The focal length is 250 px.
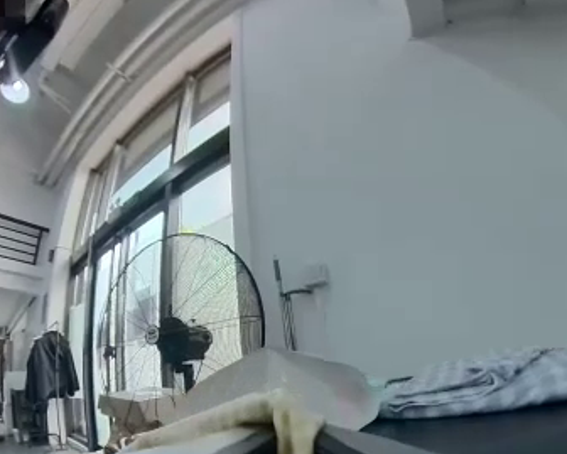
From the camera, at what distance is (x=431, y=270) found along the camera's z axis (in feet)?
2.49

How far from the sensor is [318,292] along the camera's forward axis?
0.93 m

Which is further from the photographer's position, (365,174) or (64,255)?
(64,255)

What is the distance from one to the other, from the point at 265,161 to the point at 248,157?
129mm

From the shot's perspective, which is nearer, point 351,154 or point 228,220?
point 351,154

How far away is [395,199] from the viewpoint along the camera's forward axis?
0.92 metres

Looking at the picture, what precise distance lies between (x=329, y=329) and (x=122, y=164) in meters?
3.85

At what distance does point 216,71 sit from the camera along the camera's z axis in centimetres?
299.0

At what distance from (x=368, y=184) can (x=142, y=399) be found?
1.38 metres

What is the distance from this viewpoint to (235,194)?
135.2 centimetres

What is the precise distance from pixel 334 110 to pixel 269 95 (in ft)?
1.68

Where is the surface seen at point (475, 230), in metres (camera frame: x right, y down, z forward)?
(0.628, -0.020, 0.737)

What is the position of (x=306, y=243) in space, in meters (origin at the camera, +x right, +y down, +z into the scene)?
(0.091, 0.066, 1.032)

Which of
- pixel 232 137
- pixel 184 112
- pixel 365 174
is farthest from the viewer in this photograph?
pixel 184 112

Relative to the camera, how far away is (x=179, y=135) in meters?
2.57

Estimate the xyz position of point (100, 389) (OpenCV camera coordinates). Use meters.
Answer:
(-1.999, 1.584, 2.014)

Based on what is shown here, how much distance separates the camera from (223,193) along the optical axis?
198.1 cm

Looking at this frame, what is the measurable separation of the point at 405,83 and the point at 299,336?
1.22 meters

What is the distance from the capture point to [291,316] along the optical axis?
92.8cm

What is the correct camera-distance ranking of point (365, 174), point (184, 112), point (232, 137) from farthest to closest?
point (184, 112) → point (232, 137) → point (365, 174)

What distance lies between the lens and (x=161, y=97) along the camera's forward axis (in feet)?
11.13

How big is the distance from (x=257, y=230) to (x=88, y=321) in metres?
2.65

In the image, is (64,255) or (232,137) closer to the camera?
(232,137)
